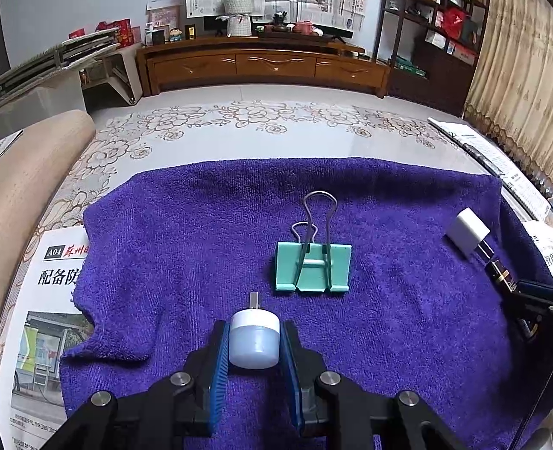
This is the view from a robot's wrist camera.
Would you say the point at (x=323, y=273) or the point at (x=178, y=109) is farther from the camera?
the point at (x=178, y=109)
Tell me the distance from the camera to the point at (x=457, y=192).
8.1 inches
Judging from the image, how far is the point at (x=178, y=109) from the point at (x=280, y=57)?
63.8 inches
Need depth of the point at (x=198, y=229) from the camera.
6.2 inches
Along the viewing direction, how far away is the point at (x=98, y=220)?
5.2 inches
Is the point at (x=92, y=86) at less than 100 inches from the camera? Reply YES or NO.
YES
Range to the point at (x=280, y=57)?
62.0 inches
